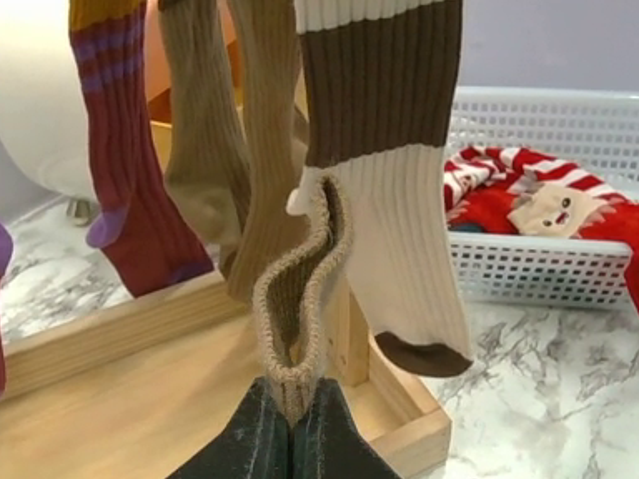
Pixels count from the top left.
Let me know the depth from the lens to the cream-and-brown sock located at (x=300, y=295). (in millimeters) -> 131mm
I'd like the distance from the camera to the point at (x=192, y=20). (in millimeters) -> 362mm
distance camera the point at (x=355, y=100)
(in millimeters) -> 203mm
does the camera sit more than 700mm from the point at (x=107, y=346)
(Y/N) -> N
